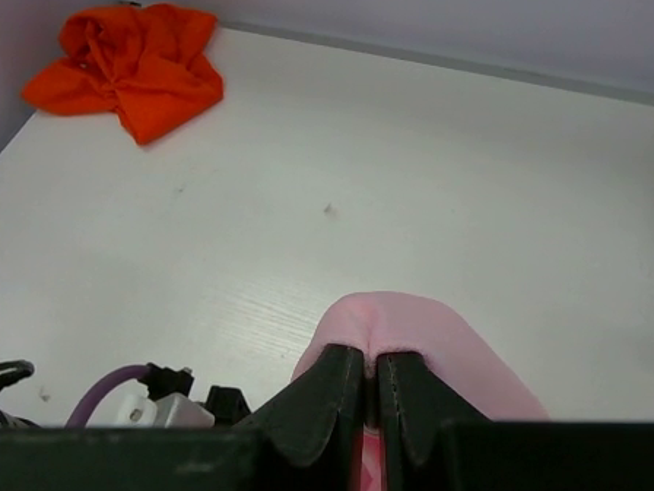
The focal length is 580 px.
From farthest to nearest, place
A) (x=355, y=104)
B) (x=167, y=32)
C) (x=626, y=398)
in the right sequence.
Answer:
(x=167, y=32), (x=355, y=104), (x=626, y=398)

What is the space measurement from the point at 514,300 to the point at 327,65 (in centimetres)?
41.8

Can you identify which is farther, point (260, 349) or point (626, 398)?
point (260, 349)

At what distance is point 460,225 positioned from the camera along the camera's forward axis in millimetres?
621

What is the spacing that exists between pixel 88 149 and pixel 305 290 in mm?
382

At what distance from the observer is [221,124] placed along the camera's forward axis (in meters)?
0.765

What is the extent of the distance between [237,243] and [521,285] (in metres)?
0.315

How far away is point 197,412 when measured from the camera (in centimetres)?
27.3

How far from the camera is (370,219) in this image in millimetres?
646

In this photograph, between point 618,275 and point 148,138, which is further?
point 148,138

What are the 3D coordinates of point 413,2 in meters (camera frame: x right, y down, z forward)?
(0.110, -0.307, 0.722)

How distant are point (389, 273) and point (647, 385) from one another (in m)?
0.268

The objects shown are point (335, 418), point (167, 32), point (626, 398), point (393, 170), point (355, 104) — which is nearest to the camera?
point (335, 418)

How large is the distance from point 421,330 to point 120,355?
54.5cm

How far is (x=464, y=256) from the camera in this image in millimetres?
601

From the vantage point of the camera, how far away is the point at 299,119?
745 mm

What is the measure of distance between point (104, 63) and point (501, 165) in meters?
0.537

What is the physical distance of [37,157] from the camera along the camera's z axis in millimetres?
795

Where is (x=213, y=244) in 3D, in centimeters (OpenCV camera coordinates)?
(-12.8, -0.1, 66.8)

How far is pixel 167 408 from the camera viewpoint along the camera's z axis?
0.263 m

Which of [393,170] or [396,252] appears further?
[393,170]

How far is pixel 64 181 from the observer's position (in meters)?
0.763

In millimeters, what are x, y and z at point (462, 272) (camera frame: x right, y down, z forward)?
(141, 28, 591)
